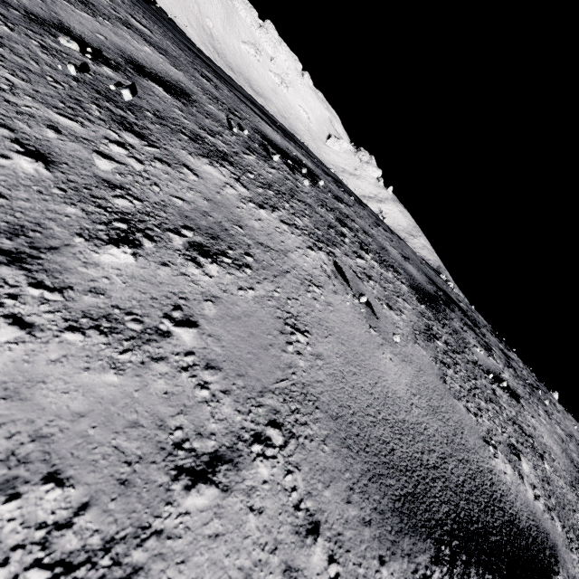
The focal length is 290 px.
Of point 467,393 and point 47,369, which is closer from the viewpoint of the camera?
point 47,369

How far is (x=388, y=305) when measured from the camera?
1.97 metres

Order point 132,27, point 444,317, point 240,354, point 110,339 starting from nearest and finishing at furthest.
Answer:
point 110,339, point 240,354, point 132,27, point 444,317

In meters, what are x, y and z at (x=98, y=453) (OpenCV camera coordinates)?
(-0.33, 0.29, 0.51)

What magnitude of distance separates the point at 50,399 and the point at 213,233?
77 cm

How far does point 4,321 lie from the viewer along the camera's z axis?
54cm

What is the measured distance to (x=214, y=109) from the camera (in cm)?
219

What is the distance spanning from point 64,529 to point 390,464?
89 centimetres

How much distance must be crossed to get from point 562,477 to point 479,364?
37.8 inches

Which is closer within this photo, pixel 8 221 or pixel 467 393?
pixel 8 221

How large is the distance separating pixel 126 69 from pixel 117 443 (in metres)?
1.91

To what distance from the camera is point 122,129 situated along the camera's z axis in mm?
1188

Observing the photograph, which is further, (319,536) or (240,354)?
(240,354)

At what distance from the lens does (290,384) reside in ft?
2.97

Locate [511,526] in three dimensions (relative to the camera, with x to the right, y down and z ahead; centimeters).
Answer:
(92, 99, 120)

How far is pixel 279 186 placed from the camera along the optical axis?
2023 mm

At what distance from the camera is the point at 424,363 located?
1703 mm

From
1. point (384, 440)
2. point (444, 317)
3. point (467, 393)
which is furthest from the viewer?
point (444, 317)

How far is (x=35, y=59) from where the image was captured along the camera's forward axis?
43.6 inches

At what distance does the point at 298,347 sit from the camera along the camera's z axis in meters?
1.04

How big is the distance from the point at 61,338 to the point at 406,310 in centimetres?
213

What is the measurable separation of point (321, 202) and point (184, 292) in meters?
2.08

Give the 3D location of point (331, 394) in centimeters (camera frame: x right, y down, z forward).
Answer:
(14, 36, 100)
